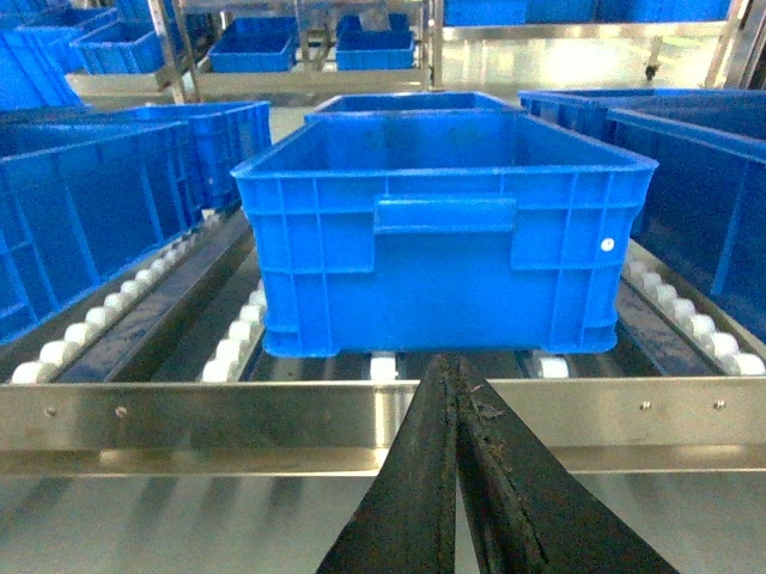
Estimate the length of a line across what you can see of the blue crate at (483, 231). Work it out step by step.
True size ≈ 29.1 cm
Edge pixels: (256, 235), (628, 230)
Apparent size = √((628 − 256)² + (235 − 230)²) = 372 px
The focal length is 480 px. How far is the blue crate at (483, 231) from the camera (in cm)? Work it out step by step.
Distance = focal length × true size / apparent size = 480 × 29.1 / 372 = 37.5 cm
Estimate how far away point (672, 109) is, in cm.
75.6
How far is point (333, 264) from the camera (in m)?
0.383
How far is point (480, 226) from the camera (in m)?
0.354
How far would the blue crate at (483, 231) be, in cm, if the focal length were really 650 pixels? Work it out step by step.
Distance = focal length × true size / apparent size = 650 × 29.1 / 372 = 50.8 cm
